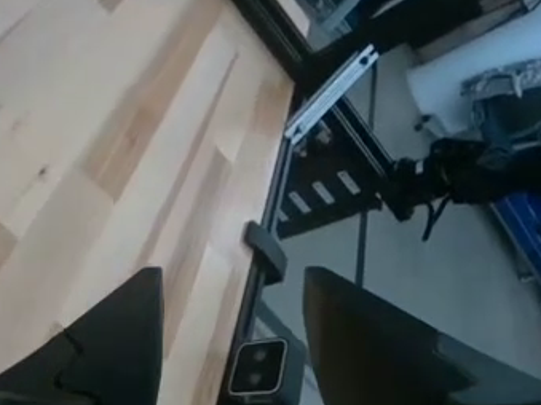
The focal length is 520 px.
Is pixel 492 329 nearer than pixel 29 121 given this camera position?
No

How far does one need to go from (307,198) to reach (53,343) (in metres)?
0.752

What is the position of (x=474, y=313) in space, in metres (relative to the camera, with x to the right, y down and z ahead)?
(1.434, 0.791, 3.935)

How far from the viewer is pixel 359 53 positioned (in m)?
0.646

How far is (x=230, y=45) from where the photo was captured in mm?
592

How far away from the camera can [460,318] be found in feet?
11.948

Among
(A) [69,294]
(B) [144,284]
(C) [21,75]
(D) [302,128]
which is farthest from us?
(D) [302,128]

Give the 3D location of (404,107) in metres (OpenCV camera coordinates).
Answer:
(1.092, -0.792, 4.500)

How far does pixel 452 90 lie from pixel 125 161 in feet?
15.260

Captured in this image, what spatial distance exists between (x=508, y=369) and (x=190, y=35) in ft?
1.667

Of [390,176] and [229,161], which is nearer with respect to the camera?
[229,161]

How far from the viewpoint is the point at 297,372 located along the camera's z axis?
0.376 metres

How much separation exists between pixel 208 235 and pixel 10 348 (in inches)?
7.92

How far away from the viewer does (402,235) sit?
3.355 m

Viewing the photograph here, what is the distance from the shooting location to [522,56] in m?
4.347

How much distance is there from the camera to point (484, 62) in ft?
14.546

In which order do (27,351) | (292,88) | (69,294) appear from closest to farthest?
(27,351), (69,294), (292,88)

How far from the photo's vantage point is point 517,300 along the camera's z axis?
5122 millimetres

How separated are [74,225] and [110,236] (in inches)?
1.19

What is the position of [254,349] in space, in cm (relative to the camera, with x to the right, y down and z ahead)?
(-1.3, 11.1, 39.1)

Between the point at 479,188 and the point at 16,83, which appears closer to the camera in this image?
the point at 16,83

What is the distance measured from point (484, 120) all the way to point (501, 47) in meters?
0.600

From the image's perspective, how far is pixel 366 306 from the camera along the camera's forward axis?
0.088 meters
